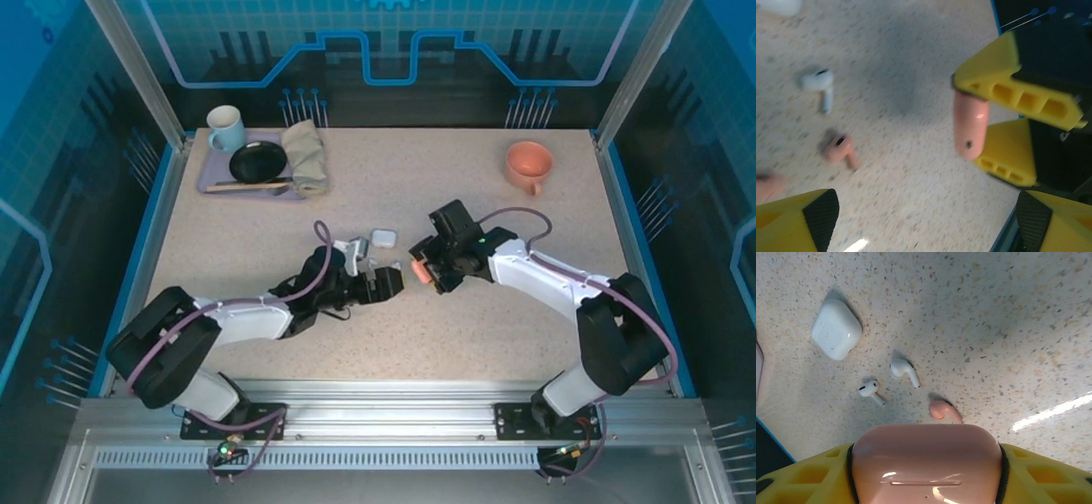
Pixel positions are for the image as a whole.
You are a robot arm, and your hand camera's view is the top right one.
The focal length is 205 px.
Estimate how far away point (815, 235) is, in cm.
7.9
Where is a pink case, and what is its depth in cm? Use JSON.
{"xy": [971, 126], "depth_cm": 12.0}
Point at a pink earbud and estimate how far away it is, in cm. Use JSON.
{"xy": [840, 149], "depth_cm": 14.7}
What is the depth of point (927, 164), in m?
0.234
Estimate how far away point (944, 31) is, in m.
0.325
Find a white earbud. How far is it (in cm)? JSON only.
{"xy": [819, 85], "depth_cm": 14.4}
